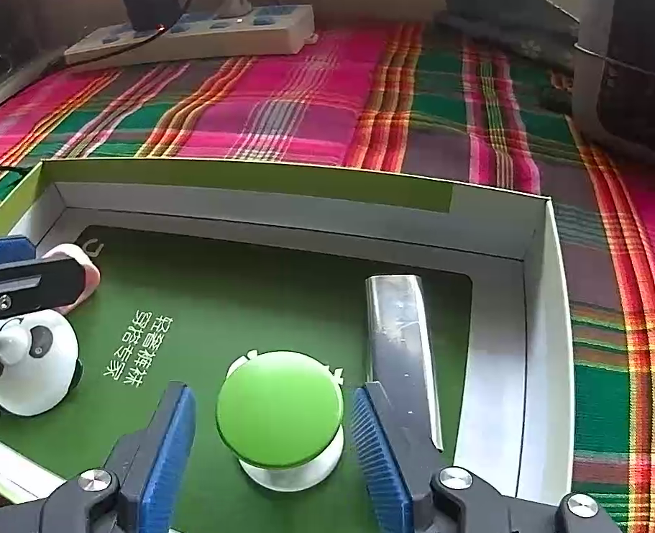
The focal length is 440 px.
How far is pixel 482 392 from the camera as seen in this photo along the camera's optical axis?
0.140 meters

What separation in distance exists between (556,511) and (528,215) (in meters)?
0.112

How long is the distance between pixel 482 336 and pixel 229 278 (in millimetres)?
102

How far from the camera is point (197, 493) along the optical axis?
121 mm

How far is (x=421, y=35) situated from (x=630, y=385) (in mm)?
346

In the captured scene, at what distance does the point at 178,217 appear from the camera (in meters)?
0.203

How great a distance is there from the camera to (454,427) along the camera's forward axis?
0.133m

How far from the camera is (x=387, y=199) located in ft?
0.552

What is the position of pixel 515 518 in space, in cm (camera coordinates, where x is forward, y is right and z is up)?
(7.1, 3.8, -4.8)

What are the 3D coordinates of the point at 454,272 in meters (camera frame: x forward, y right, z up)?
(0.173, 0.051, -0.002)

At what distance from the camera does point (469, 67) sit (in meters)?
0.319

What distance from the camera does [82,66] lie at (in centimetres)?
37.7

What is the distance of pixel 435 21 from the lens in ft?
1.251

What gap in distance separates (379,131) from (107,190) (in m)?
0.155

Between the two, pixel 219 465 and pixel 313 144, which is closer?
pixel 219 465

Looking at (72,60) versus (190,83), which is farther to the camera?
(72,60)

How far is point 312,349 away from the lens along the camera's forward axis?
155 mm

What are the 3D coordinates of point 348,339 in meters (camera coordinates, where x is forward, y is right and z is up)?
(0.157, 0.008, -0.026)

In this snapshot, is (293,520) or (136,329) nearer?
(293,520)

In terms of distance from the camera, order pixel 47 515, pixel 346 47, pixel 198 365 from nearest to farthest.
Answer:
pixel 47 515, pixel 198 365, pixel 346 47

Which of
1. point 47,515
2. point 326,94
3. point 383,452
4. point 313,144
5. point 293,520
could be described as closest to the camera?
point 47,515

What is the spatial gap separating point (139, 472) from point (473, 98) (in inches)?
11.61
